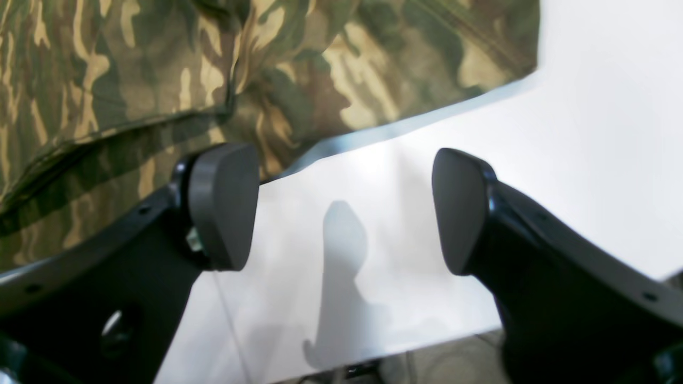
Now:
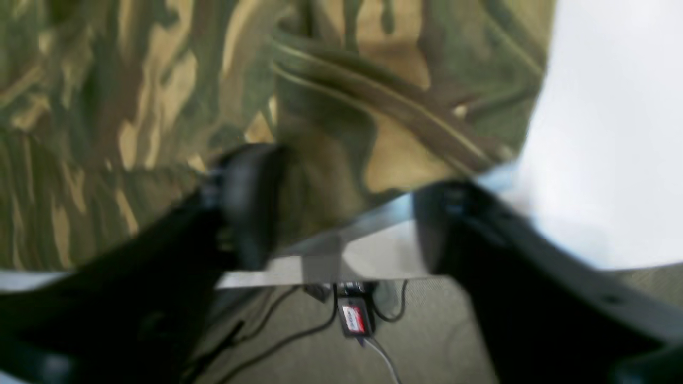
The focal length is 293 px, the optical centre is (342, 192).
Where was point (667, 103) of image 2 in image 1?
[592, 207]
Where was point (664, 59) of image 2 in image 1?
[582, 184]
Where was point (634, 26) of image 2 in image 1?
[560, 167]
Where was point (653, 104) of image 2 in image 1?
[584, 209]
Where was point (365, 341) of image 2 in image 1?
out of view
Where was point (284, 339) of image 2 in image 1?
out of view
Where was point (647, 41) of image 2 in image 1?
[570, 175]
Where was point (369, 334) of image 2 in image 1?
out of view
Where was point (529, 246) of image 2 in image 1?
on the gripper
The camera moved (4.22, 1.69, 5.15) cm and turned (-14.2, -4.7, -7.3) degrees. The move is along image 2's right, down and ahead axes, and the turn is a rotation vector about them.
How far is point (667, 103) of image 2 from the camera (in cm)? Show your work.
Match in image 1: (592, 207)
Lens distortion: too large to triangulate
Estimated depth: about 8.8 cm
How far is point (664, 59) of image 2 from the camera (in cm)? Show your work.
Match in image 1: (582, 184)
Lens distortion: too large to triangulate
Estimated depth: about 8.7 cm
